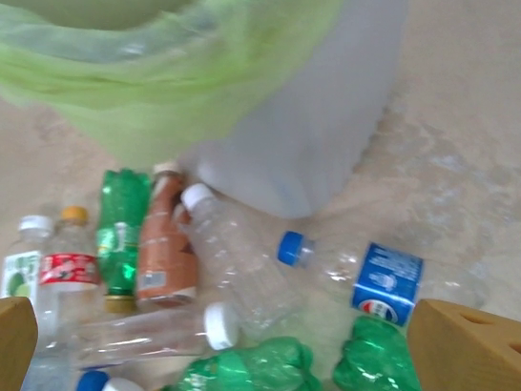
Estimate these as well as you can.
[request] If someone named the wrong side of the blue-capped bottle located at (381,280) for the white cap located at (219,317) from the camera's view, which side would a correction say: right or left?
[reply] left
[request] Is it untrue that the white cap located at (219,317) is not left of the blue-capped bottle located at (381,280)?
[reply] yes
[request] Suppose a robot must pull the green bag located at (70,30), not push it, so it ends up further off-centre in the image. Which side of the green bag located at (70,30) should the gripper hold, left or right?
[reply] left
